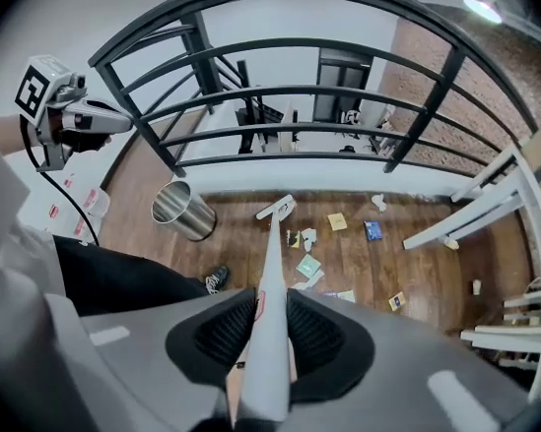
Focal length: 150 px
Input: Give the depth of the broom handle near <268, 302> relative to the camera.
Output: Estimated at 0.3 feet.
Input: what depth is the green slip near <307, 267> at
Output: Looks like 2.4 feet.
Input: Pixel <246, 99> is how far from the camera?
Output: 8.3 feet.
